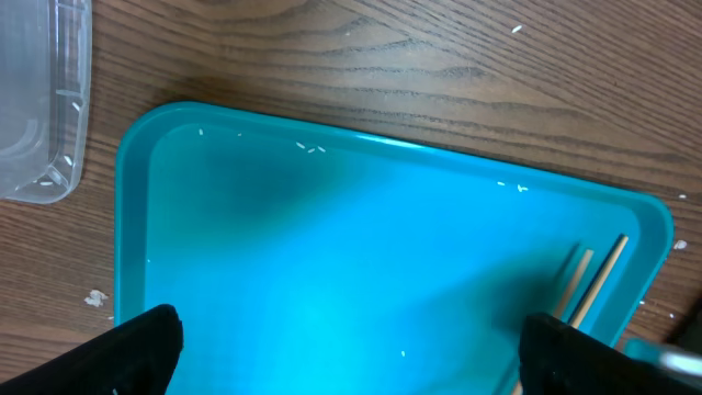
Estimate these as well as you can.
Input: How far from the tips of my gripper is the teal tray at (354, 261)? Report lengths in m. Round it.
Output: 0.18 m.
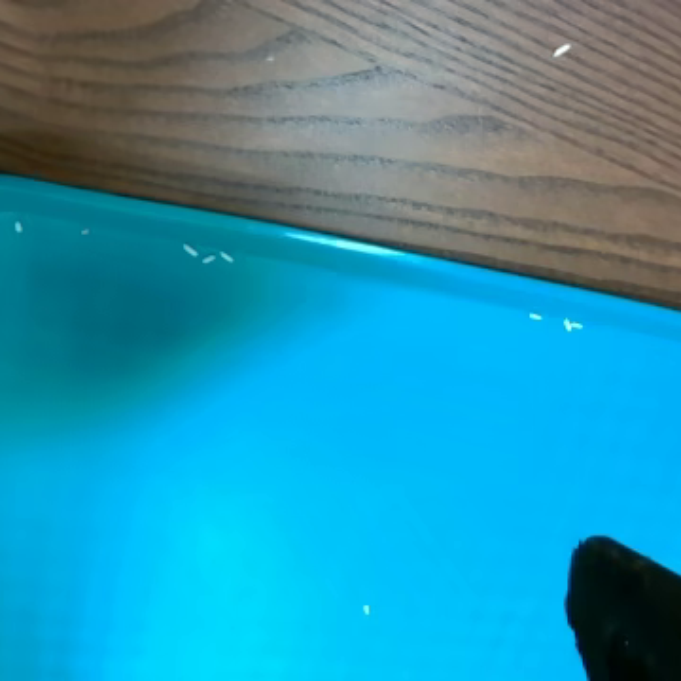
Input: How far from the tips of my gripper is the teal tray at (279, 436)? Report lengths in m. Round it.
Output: 0.18 m.
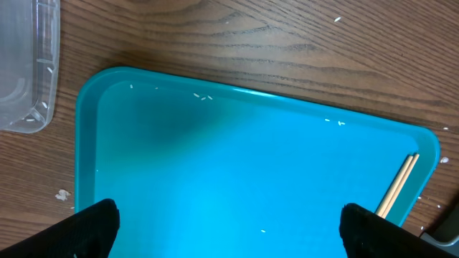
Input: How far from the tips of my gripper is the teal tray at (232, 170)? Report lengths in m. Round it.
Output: 0.18 m.
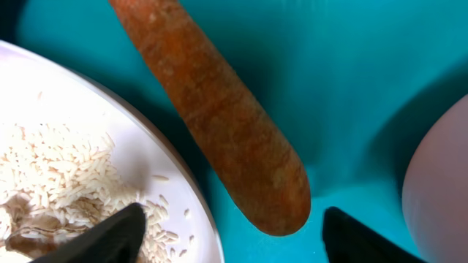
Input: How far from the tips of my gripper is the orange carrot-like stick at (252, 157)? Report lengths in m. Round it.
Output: 0.04 m.
